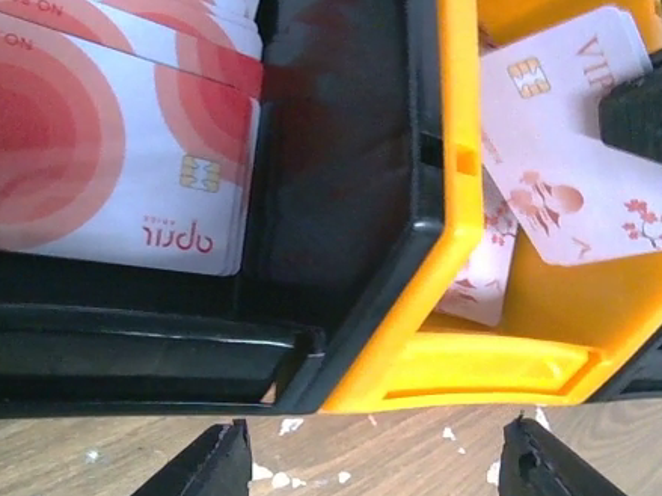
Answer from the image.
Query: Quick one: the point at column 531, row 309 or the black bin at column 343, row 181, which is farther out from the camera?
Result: the point at column 531, row 309
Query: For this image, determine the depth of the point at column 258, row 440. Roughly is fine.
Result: 18 cm
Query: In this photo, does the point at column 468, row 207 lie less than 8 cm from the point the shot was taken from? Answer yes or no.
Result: no
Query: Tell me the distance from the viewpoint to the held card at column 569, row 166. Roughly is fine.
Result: 18 cm
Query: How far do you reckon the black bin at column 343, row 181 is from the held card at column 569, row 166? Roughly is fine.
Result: 8 cm
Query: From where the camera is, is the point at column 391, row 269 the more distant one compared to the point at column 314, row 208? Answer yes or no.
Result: no
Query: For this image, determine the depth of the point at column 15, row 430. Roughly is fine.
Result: 14 cm
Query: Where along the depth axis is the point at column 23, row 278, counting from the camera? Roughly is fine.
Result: 14 cm
